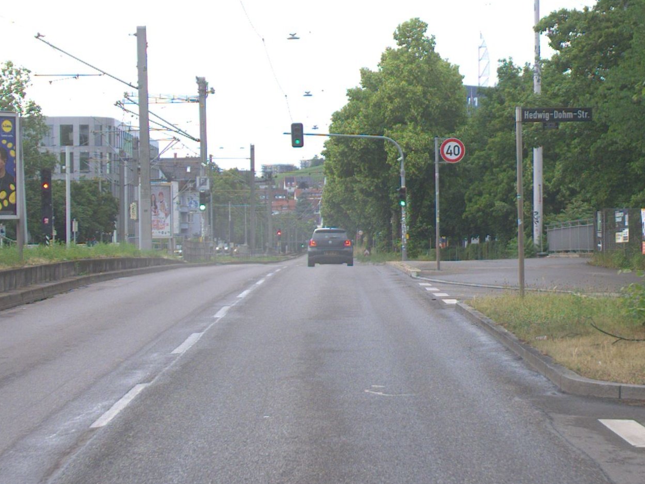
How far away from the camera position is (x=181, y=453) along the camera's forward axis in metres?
10.5

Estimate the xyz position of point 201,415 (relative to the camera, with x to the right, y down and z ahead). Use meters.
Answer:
(-0.84, 1.21, 12.44)

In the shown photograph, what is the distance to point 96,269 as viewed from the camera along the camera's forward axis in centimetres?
3622

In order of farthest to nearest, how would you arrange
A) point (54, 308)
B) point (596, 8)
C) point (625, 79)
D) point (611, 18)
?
point (596, 8), point (611, 18), point (625, 79), point (54, 308)

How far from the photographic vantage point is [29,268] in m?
29.1

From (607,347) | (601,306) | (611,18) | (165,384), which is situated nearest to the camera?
(165,384)

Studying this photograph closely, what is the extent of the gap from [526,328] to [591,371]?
205 inches

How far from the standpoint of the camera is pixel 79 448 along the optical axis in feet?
34.8

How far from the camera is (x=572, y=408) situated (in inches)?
502

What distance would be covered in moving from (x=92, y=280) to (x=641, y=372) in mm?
21031

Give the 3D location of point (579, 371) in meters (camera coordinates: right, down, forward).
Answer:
(2.08, 1.04, 14.36)

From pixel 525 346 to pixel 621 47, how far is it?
3073cm

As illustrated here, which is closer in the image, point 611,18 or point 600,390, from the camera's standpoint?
point 600,390

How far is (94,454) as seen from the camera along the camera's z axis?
1038 centimetres

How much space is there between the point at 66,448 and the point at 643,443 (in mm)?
3520

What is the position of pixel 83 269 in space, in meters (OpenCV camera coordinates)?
(-4.69, 0.53, 34.92)

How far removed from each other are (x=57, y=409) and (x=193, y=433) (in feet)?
6.57

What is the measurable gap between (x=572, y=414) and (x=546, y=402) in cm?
66

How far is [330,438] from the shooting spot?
36.5 ft

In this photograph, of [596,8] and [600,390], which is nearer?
[600,390]

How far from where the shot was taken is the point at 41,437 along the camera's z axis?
37.7 ft

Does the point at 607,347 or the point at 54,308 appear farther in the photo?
the point at 54,308

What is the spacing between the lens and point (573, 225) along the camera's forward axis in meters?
70.0
